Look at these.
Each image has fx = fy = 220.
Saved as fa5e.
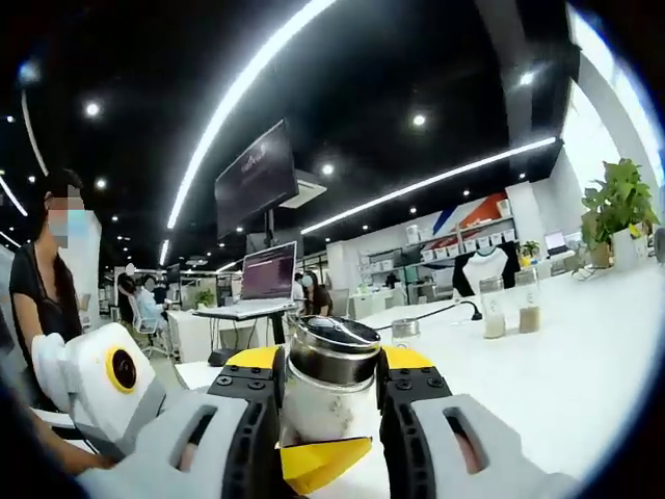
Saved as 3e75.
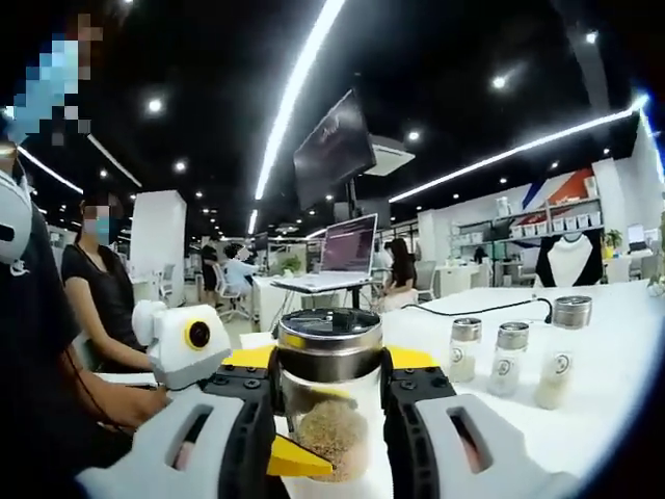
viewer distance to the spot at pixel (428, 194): 17.1 feet
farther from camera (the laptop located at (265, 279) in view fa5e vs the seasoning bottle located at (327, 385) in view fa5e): the laptop
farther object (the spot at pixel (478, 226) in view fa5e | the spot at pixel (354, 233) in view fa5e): the spot at pixel (354, 233) in view fa5e
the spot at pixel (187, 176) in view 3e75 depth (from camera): 12.2 feet
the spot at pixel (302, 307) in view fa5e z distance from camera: 8.5 feet
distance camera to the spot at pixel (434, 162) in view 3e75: 12.3 feet
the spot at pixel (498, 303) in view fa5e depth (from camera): 1.1 feet
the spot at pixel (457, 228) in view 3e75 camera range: 16.6 feet
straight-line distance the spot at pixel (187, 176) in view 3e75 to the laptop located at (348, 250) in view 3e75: 14.6 feet
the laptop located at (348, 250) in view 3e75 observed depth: 2.9 feet
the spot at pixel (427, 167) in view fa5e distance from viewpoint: 12.2 feet
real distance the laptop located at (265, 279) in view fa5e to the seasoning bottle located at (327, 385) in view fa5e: 2.7 feet
